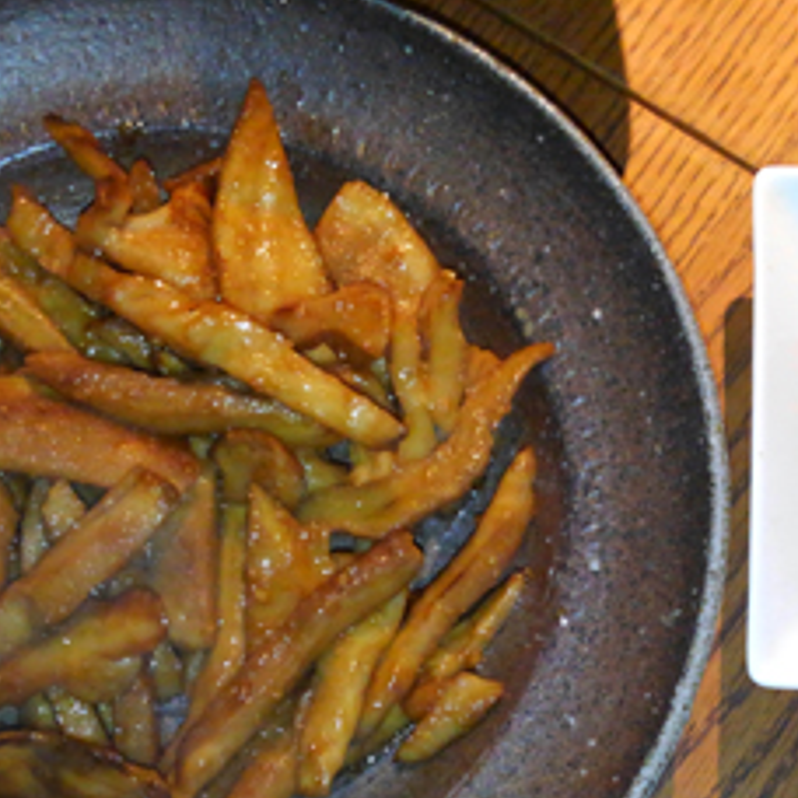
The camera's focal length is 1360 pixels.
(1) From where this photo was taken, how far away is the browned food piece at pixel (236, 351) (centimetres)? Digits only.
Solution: 25.7
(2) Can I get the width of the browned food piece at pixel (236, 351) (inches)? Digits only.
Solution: 0.4
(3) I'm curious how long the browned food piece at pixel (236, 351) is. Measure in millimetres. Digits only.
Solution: 70
